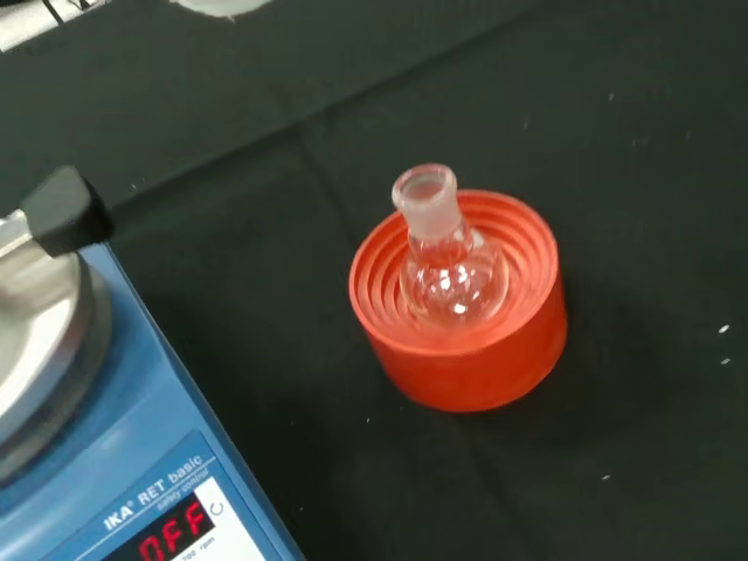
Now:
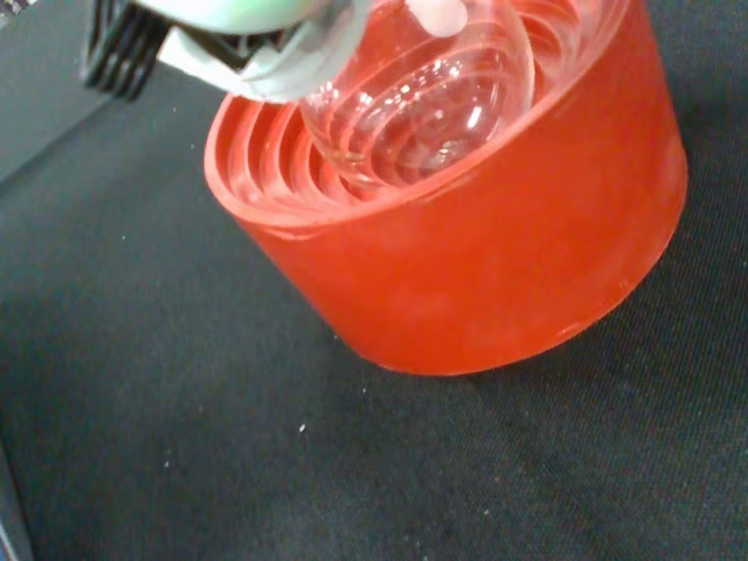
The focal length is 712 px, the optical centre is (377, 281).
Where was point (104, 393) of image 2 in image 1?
[247, 374]
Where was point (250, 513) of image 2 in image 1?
[342, 456]
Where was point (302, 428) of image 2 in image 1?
[368, 420]
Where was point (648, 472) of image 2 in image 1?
[521, 470]
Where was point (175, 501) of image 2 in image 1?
[300, 444]
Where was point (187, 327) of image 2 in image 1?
[297, 346]
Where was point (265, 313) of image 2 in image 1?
[346, 350]
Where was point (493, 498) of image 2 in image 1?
[458, 469]
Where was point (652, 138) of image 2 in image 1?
[552, 332]
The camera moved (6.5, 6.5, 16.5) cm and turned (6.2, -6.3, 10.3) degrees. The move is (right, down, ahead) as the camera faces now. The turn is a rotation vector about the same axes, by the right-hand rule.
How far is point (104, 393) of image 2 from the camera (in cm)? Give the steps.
In image 1: (247, 374)
Lens distortion: small
With the camera's turn undone = (247, 374) rotated by (-6.2, 6.3, -10.3) degrees = (350, 467)
Disparity in x = 350 - 104 = 246 px
Pixels from centre = 350 - 377 = -27 px
Depth = (focal length * move right - pixels from centre * move ahead) / disparity = (712 * 6.5 - (-27) * 16.5) / 246 = (4628 - (-445.5)) / 246 = 5073.5 / 246 = 20.6 cm
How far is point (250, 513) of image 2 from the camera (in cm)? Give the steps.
In image 1: (342, 456)
Lens distortion: small
With the camera's turn undone = (342, 456) rotated by (-6.2, 6.3, -10.3) degrees = (460, 537)
Disparity in x = 460 - 250 = 210 px
Pixels from centre = 460 - 377 = 83 px
Depth = (focal length * move right - pixels from centre * move ahead) / disparity = (712 * 6.5 - 83 * 16.5) / 210 = (4628 - 1369.5) / 210 = 3258.5 / 210 = 15.5 cm
